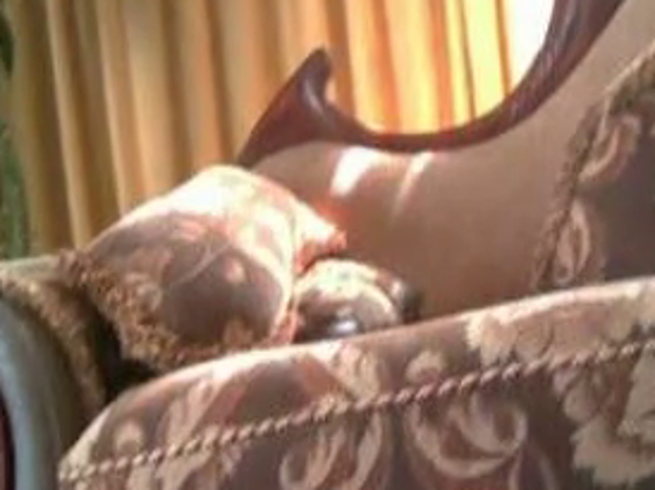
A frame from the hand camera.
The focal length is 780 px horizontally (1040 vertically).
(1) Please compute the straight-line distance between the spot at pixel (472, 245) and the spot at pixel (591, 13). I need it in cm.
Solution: 48.8
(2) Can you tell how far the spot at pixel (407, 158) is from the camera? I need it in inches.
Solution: 71.2
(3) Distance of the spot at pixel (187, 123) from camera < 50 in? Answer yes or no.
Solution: No.
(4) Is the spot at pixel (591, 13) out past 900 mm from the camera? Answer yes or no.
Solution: Yes.
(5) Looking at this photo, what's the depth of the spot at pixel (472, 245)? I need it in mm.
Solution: 1663
